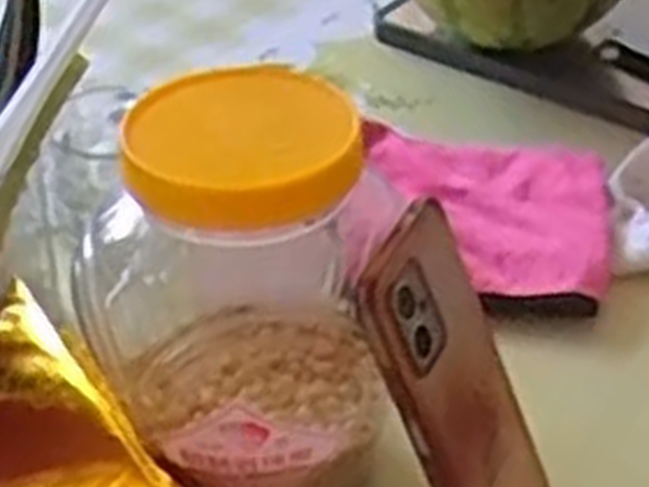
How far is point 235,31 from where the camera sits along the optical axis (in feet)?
3.26

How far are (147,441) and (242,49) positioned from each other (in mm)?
473

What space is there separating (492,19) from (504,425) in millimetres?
379

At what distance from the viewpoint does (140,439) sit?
56.8cm

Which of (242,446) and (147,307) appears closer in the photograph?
(242,446)

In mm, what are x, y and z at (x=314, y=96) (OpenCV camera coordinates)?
(-4, -60, 547)

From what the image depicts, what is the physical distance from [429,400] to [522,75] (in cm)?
43.9

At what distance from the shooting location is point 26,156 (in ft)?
2.19

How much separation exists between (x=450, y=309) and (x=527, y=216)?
0.24 metres

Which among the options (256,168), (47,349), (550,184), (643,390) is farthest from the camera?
(550,184)

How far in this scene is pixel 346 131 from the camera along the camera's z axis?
528mm

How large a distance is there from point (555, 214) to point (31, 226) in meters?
0.30

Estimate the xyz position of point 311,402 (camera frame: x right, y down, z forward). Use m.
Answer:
(-0.006, 0.071, 0.603)

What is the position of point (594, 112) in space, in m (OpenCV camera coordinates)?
(0.181, -0.088, 0.904)

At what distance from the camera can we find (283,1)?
3.460 ft

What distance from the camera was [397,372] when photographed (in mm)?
522

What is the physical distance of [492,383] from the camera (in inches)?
22.24

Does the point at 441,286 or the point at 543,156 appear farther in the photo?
the point at 543,156

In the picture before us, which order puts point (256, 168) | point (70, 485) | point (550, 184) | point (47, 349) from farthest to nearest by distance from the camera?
point (550, 184) → point (47, 349) → point (70, 485) → point (256, 168)

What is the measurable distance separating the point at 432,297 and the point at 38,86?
0.806 ft

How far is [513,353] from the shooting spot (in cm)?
70.7

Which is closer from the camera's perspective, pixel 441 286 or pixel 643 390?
pixel 441 286

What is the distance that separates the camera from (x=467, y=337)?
551mm
